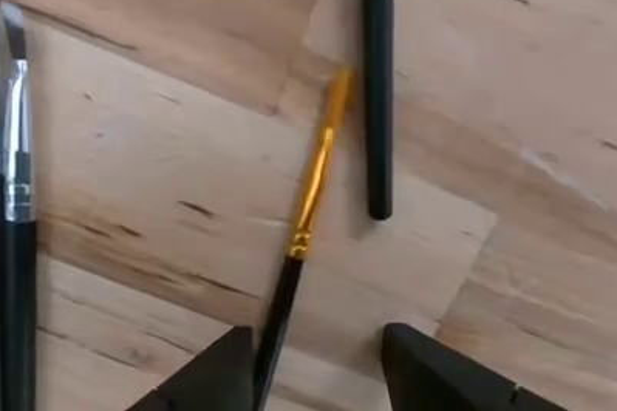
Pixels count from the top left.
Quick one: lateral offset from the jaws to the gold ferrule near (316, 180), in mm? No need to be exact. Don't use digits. left by four millimetres
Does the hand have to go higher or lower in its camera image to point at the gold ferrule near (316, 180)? up
